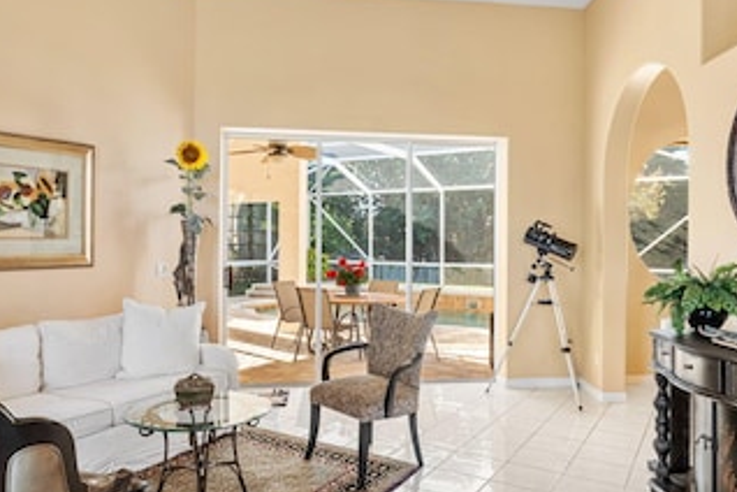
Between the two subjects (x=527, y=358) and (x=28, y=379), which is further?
(x=527, y=358)

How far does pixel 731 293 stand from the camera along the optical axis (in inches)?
121

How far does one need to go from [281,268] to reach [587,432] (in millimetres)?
3323

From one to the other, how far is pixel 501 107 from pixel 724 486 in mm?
3894

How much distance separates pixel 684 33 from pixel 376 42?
265 cm

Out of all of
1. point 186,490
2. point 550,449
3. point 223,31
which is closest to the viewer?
point 186,490

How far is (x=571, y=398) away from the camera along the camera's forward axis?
5.47 m

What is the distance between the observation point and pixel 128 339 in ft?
13.2

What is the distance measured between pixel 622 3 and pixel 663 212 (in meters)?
2.53

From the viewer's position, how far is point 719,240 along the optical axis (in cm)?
366

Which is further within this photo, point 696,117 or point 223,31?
point 223,31

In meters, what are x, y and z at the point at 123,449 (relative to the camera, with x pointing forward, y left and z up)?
(3.48, 1.52, -1.25)

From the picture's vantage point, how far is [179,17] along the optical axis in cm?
514

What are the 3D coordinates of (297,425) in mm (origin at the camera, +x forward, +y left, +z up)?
(4496, 572, -1415)

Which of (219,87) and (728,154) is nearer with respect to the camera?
(728,154)

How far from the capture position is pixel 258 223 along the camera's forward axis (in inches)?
234

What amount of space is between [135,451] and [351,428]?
162 cm

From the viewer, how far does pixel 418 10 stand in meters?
5.64

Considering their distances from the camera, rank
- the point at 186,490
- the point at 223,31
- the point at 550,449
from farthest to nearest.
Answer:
the point at 223,31 > the point at 550,449 > the point at 186,490

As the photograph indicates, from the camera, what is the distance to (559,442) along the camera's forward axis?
4289mm

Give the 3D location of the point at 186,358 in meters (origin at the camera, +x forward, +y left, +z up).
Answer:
(4.10, 1.33, -0.81)

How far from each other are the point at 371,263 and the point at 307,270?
679mm

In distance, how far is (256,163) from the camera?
5.93m
